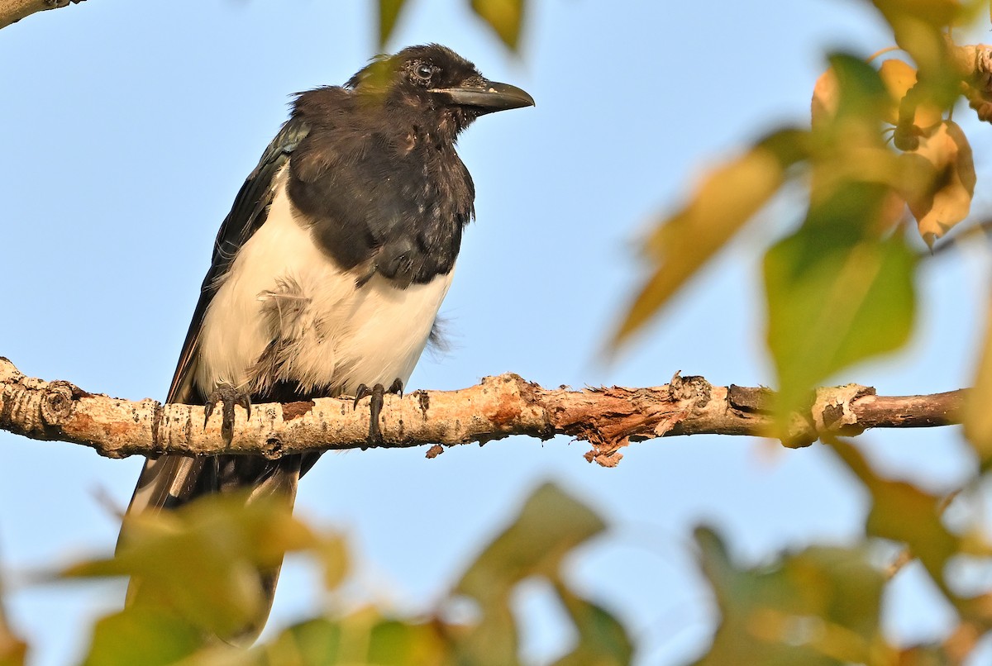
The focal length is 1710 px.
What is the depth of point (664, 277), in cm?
49.0
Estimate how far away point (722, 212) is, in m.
0.49
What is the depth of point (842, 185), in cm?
50.0
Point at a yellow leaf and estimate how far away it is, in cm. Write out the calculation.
Pixel: (711, 219)
Edges: (614, 342), (793, 130)
Span in pixels = √((793 - 614)² + (342 - 130)²) = 277 px
Physical span ≈ 8.0 cm
Distance from the camera = focal length × physical span / span in pixels = 1710 × 8.0 / 277 = 49.4 cm
